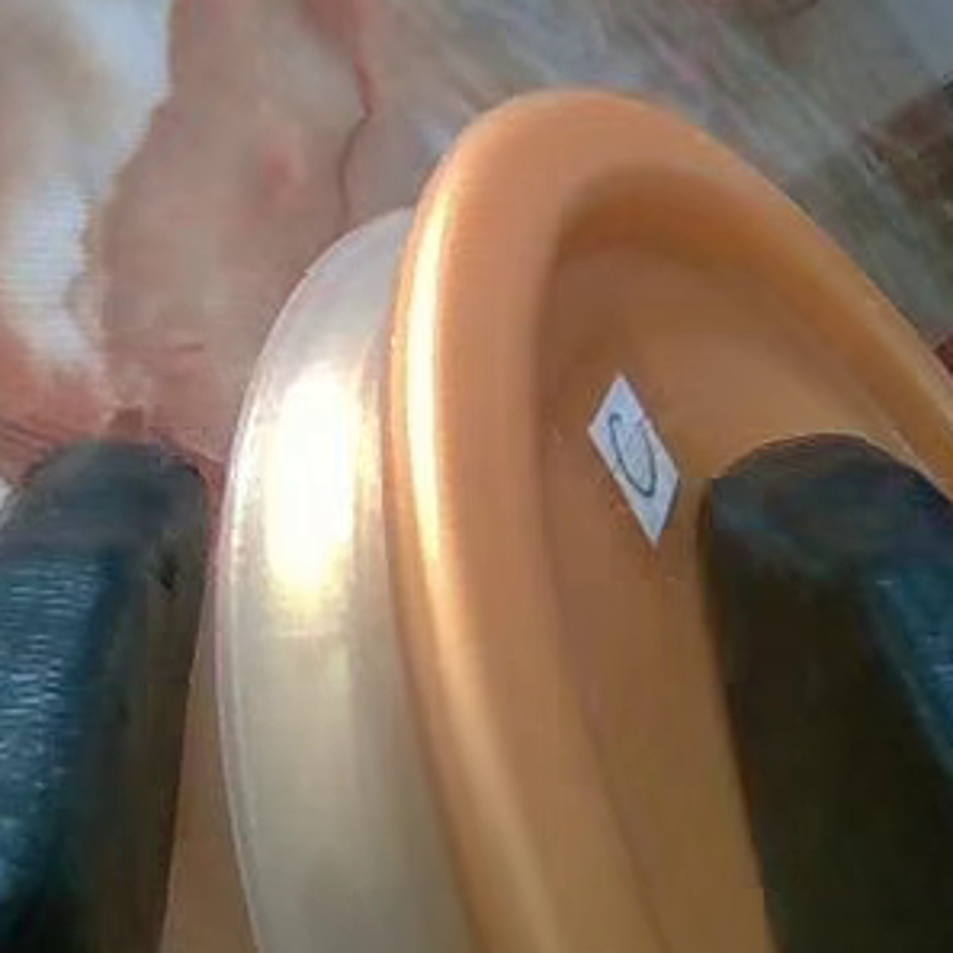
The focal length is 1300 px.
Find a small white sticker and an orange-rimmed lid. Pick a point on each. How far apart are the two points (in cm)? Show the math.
Small white sticker: pixel (620, 428), depth ≈ 11.5 cm
Orange-rimmed lid: pixel (620, 300), depth ≈ 12.6 cm
Gap across the image ≈ 1.3 cm
Depth gap = 12.6 − 11.5 = 1.1 cm
Total distance = √(gap across the image² + depth gap²) = √(1.3² + 1.1²) = 1.7 cm
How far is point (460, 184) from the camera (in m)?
0.096
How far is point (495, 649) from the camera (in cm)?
6.9
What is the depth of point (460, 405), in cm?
7.9
